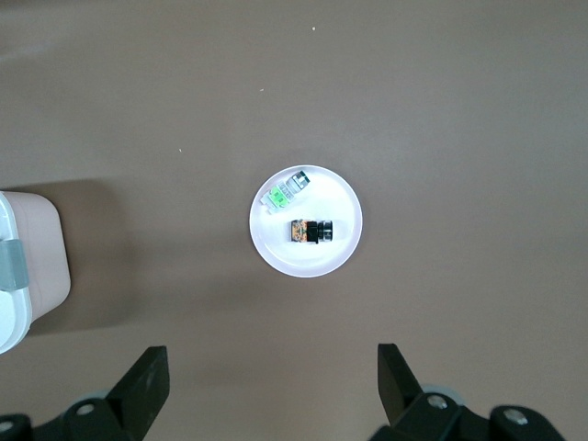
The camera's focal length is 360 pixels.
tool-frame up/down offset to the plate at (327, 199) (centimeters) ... up: 4.6
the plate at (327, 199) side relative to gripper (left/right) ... right
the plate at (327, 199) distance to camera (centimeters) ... 59.5
